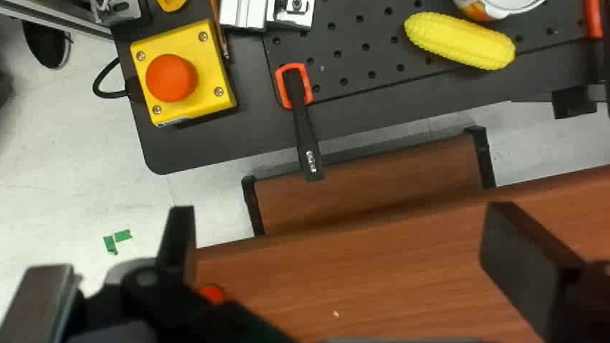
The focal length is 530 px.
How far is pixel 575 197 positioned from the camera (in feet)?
1.536

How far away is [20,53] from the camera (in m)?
1.168

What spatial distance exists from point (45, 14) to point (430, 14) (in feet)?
1.062

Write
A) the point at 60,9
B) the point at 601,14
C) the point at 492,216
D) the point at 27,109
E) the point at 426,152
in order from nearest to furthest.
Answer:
the point at 492,216, the point at 60,9, the point at 601,14, the point at 426,152, the point at 27,109

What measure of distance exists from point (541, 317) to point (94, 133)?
121.2cm

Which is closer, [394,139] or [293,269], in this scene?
[293,269]

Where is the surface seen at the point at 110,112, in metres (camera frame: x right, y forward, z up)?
(-0.455, 1.198, 0.140)

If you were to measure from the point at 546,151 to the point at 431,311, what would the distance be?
0.852 meters

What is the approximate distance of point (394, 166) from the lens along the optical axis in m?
1.109

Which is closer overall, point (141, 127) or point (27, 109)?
point (141, 127)

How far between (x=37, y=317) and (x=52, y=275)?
1.4cm

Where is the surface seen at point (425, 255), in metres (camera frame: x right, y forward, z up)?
(0.105, 0.481, -0.074)

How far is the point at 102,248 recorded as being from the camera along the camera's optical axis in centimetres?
126.1

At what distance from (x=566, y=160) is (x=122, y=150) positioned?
995 millimetres

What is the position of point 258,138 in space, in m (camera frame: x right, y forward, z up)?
(-0.045, 0.507, 0.032)

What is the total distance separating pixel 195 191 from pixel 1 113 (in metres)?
0.504

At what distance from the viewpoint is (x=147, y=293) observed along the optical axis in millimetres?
106

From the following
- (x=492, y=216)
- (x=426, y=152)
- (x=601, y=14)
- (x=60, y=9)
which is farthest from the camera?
(x=426, y=152)

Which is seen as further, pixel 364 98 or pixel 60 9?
pixel 364 98

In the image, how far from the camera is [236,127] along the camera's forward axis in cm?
50.6

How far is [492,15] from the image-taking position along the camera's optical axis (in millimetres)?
436

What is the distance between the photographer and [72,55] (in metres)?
1.172

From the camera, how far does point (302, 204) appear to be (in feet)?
3.691
